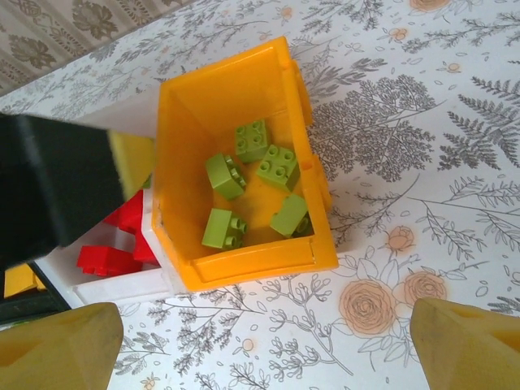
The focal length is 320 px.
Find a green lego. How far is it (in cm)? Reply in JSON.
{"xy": [224, 231], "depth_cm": 25.4}
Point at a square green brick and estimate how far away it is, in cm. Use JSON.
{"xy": [279, 168], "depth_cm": 27.0}
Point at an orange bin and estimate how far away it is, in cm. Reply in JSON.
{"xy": [257, 84], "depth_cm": 28.5}
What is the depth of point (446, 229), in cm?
22.9
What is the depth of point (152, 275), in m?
0.254
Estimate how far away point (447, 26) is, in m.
0.292
